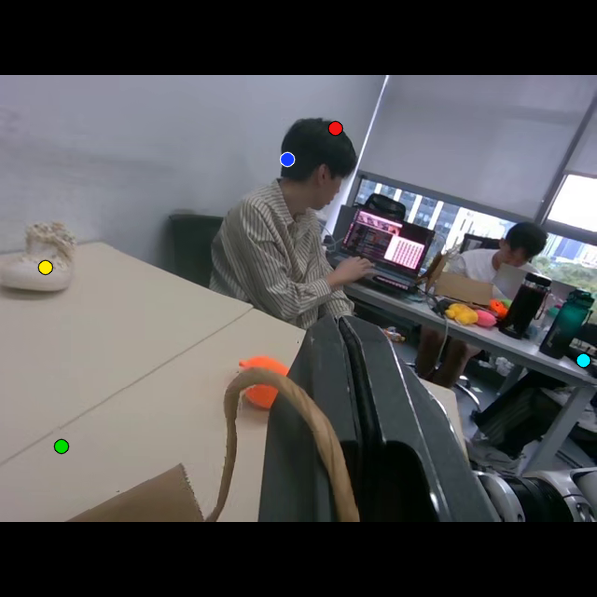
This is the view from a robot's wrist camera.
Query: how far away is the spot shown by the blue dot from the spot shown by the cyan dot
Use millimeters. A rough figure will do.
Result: 1185
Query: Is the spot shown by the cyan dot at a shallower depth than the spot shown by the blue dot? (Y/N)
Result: N.
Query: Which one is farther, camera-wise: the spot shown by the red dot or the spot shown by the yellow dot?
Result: spot shown by the red dot
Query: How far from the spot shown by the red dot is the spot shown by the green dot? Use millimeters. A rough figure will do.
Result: 949
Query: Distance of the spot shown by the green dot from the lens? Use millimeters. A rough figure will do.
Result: 345
